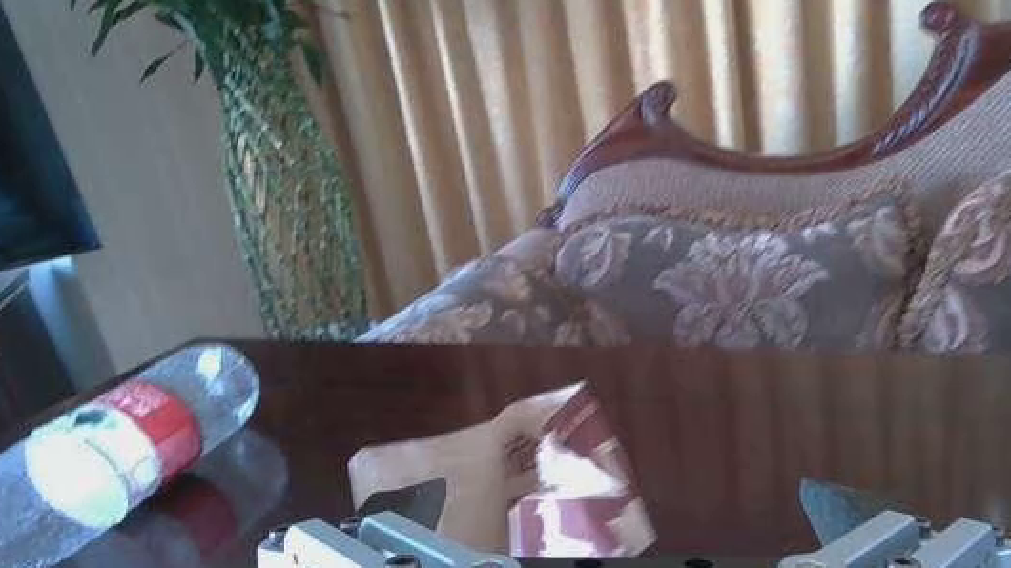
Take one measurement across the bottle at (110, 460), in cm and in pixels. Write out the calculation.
Actual span ≈ 6.0 cm
Edges: (76, 409), (140, 504)
Apparent span = √((140 - 76)² + (504 - 409)²) = 115 px
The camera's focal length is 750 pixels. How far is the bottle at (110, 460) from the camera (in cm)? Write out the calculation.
Depth = focal length × actual span / apparent span = 750 × 6.0 / 115 = 39.1 cm
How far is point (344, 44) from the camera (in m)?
2.468
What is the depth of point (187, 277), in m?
2.591
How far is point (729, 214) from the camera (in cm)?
148.8
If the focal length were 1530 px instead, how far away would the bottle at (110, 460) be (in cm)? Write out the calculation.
Depth = focal length × actual span / apparent span = 1530 × 6.0 / 115 = 79.8 cm
